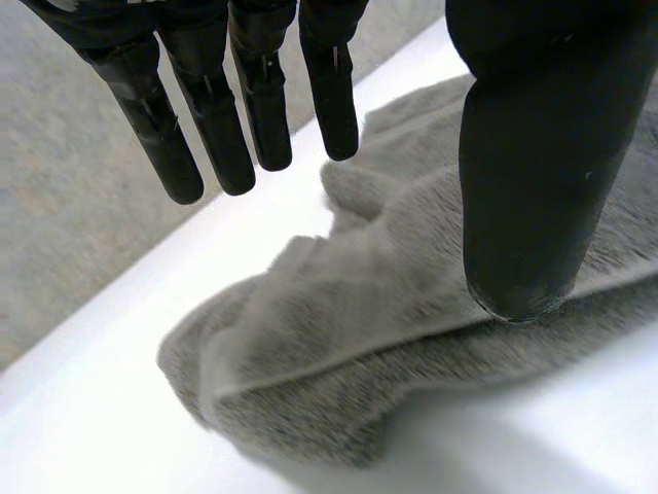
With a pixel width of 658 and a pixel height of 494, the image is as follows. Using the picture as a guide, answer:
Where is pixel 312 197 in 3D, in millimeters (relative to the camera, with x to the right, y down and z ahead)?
(-22, -65, 494)

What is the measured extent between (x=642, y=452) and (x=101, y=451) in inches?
14.07

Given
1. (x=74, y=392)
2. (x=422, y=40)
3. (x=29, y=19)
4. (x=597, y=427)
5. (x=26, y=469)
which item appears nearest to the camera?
(x=597, y=427)

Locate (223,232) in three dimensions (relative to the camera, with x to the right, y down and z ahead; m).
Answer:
(-0.145, -0.025, 0.550)

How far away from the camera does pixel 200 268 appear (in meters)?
0.499

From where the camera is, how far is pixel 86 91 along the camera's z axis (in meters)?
0.555

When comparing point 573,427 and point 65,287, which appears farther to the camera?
point 65,287

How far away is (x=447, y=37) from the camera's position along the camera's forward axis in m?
0.697

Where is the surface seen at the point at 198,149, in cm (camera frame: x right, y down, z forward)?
(-21.1, -16.2, 64.9)

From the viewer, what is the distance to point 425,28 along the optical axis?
824mm

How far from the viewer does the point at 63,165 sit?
56.0 cm

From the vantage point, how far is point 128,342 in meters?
0.446

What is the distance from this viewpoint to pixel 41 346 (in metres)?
0.572

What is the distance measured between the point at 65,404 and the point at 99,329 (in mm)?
119

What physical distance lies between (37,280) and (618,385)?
676mm

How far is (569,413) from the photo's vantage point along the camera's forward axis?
0.615 feet

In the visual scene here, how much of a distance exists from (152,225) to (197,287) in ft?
0.771

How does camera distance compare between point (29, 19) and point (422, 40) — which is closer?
point (29, 19)

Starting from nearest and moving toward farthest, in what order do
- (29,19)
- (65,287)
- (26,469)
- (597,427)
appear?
(597,427) < (26,469) < (29,19) < (65,287)

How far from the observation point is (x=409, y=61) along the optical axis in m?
0.710

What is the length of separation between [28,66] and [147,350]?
0.411 meters

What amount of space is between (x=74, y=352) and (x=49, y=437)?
0.140 m

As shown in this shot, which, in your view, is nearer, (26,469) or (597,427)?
(597,427)
